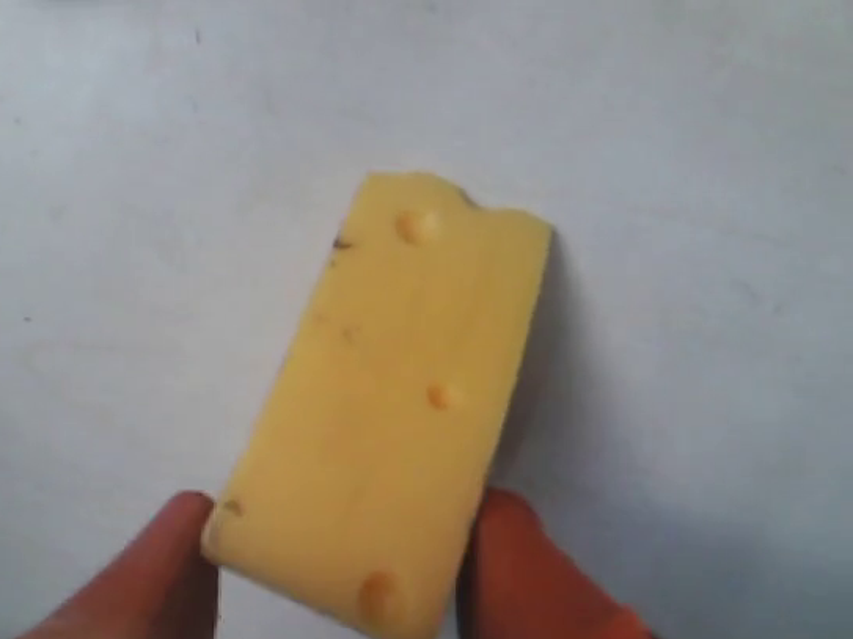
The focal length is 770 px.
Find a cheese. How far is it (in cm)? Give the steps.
Location: (347, 503)
Opposite edges: (288, 355), (494, 445)
Span in the image = sqrt((494 - 288)^2 + (445 - 355)^2) = 225 px
Actual span: about 3.2 cm
Depth = focal length * actual span / span in the image = 770 * 3.2 / 225 = 11.0 cm
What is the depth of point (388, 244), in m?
0.12
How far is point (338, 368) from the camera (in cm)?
11.1
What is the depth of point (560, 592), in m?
0.09
